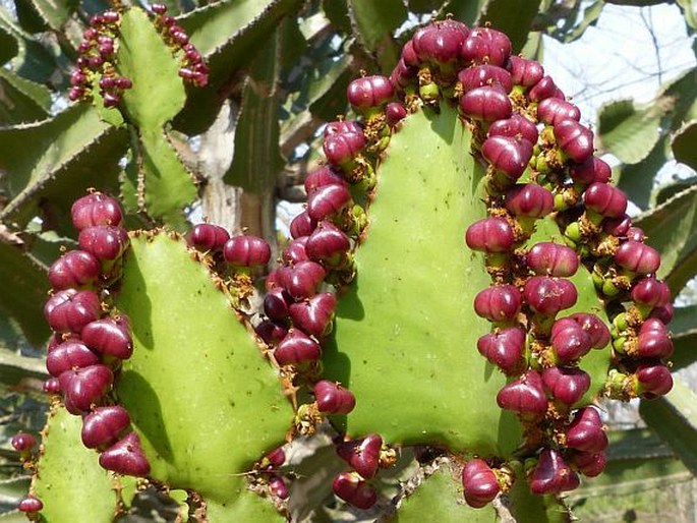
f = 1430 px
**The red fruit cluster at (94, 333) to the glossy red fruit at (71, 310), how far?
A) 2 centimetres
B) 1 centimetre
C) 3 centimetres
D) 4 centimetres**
B)

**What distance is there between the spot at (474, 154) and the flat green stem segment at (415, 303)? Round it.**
5 centimetres

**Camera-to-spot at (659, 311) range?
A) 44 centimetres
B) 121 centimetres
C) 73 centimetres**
A)

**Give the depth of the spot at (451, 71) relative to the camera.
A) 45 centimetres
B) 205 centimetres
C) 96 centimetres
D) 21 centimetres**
A)

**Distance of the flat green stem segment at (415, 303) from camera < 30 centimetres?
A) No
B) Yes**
A)

